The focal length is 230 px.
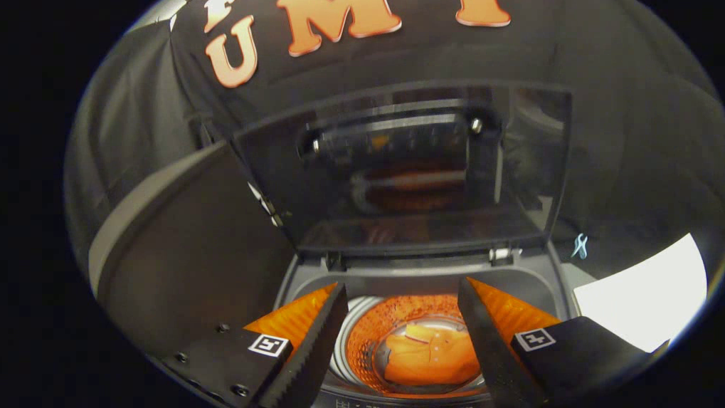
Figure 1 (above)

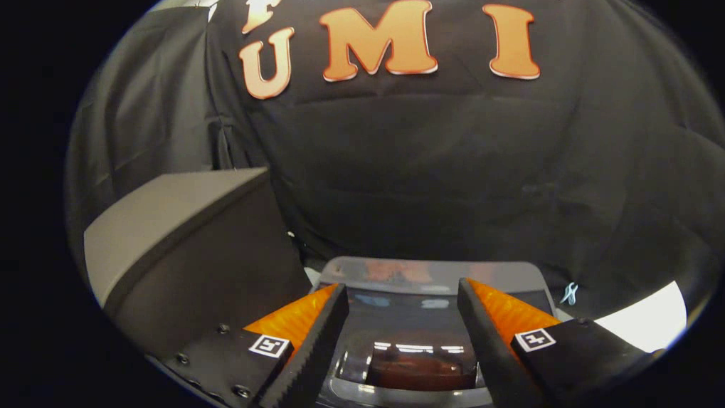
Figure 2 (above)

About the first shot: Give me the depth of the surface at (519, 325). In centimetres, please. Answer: 7.6
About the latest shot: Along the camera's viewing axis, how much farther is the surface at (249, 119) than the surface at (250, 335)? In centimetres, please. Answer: 80.3
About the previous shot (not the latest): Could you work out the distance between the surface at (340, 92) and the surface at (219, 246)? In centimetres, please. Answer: 62.8
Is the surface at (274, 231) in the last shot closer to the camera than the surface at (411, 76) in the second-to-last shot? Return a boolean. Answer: True
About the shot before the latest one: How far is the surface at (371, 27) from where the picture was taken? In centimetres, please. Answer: 47.4
